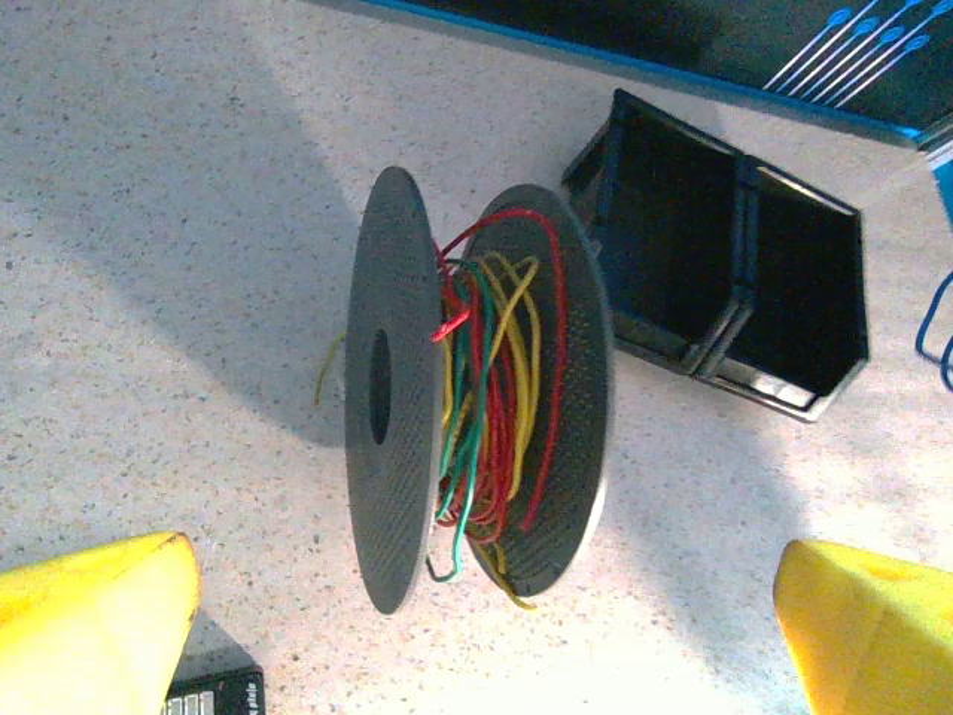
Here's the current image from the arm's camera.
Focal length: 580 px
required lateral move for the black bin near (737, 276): right
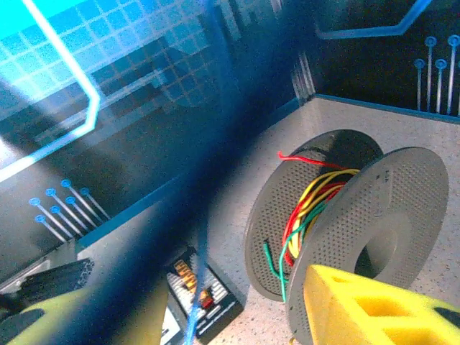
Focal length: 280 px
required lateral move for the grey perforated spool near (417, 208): right
